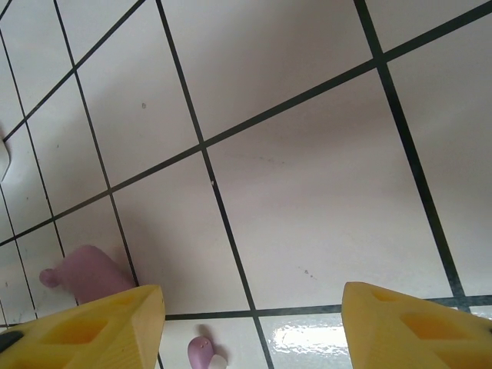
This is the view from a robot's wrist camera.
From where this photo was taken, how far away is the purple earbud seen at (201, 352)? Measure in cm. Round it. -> The scene depth at the purple earbud seen at (201, 352) is 18 cm.
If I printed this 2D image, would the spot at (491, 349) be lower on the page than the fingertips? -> Yes.
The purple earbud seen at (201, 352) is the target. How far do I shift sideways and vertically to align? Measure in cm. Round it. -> The horizontal and vertical correction to target the purple earbud seen at (201, 352) is 3 cm left and 10 cm down.
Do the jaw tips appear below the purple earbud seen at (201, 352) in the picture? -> No.
